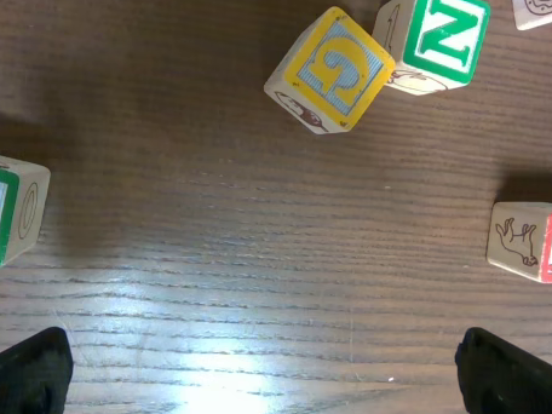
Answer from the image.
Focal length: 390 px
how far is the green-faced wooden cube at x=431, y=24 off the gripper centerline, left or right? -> Right 0.060 m.
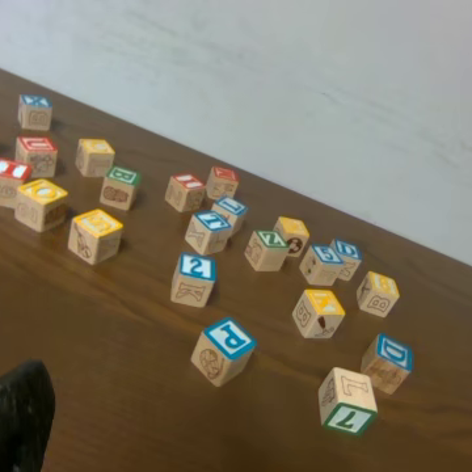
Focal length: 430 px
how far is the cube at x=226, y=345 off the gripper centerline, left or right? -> Left 0.023 m.
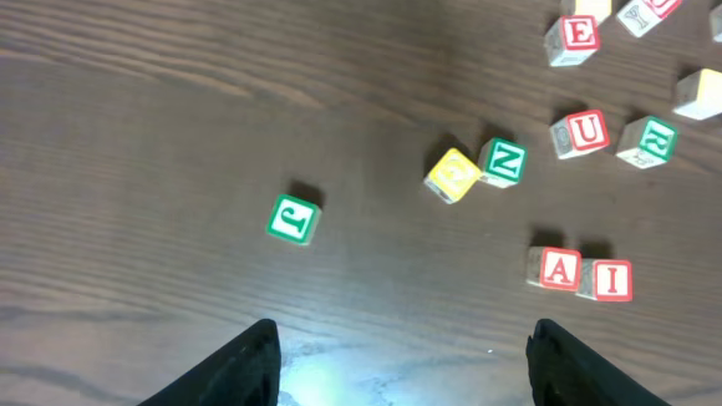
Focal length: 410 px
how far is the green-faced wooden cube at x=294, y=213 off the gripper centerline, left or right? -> Left 0.077 m.
